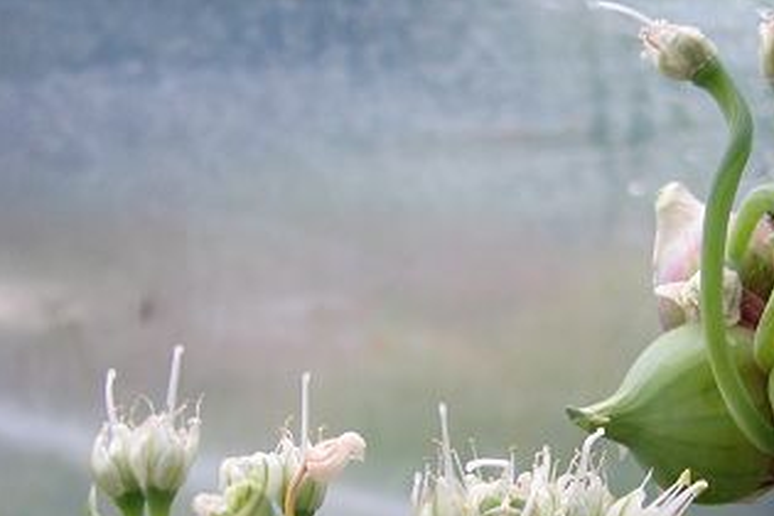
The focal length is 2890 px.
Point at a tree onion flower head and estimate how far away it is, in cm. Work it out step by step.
Location: (146, 445)
Edges: (114, 500), (183, 347)
Span in pixels = √((183 - 114)² + (500 - 347)²) = 168 px
True span ≈ 1.9 cm
Distance = focal length × true span / span in pixels = 2890 × 1.9 / 168 = 32.7 cm
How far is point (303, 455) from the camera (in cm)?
33.3
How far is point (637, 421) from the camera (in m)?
0.35
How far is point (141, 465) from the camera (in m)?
0.33
